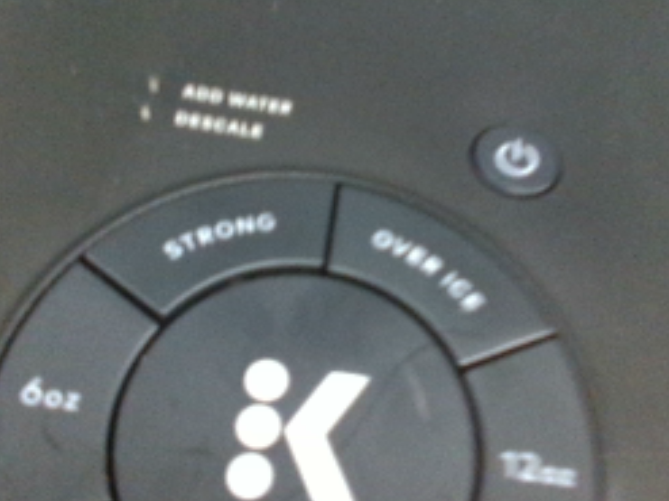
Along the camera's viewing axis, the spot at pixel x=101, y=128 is 10.7 cm out.
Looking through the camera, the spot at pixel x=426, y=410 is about 9.3 cm away.
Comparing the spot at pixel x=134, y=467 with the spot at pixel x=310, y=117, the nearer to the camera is the spot at pixel x=134, y=467.
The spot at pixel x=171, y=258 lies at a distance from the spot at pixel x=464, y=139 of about 4.3 cm.
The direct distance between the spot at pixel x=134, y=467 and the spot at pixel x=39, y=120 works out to 4.7 cm.
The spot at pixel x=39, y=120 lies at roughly 10.7 cm from the camera.
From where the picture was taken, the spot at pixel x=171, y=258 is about 9.8 cm away.
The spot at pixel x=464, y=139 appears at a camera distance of 11.3 cm.
